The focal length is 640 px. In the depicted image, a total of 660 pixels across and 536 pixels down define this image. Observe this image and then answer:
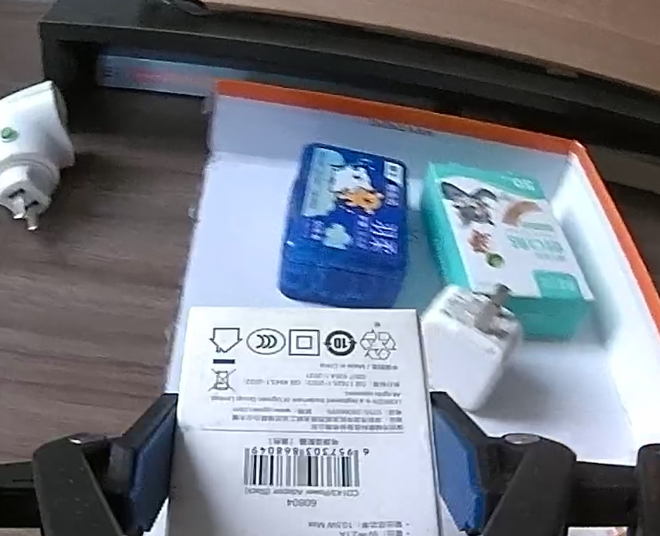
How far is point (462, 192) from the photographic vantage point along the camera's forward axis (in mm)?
343

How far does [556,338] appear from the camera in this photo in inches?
12.73

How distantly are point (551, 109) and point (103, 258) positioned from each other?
10.82 inches

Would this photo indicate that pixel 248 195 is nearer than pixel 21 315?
No

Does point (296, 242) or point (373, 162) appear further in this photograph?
point (373, 162)

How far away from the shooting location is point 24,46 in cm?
44.2

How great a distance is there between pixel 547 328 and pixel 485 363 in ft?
0.24

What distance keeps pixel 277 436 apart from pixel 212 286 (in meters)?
0.18

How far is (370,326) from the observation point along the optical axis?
0.15 meters

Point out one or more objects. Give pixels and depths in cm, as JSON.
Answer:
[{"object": "orange-rimmed tray", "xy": [638, 274], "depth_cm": 30.6}, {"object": "black monitor riser", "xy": [395, 62], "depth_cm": 34.9}, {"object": "blue tin", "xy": [348, 234], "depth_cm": 29.9}, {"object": "white plug cube", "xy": [473, 355], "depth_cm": 25.8}, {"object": "teal carton", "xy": [507, 234], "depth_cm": 32.4}, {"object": "white power adapter box", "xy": [305, 433], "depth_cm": 13.5}]

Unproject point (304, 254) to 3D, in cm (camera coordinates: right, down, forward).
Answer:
(-1.1, -0.6, 29.1)

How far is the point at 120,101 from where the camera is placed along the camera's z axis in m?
0.40

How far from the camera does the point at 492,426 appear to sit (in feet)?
0.91

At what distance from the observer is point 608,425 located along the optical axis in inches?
11.42

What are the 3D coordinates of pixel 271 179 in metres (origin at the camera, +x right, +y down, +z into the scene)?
(-0.034, -0.051, 0.370)

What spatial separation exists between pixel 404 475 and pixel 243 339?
0.05m

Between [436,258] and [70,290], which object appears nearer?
[70,290]

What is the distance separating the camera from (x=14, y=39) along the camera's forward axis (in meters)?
0.45
